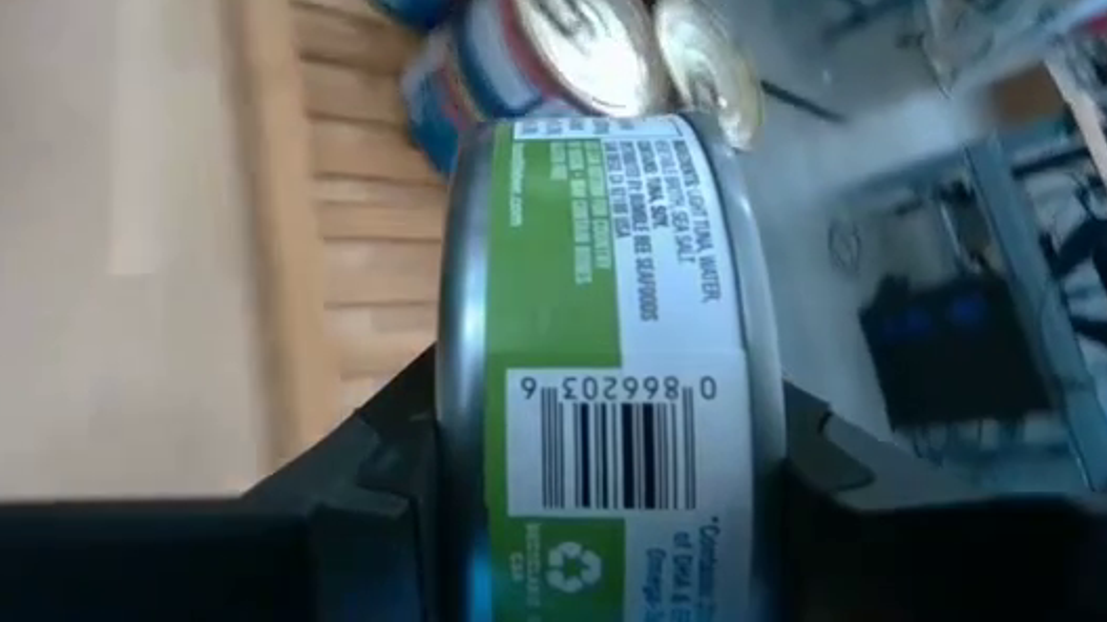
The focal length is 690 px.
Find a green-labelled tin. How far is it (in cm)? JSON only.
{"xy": [608, 314], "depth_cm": 7.2}
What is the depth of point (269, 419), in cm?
23.7
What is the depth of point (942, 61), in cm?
355.0
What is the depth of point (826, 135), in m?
2.758
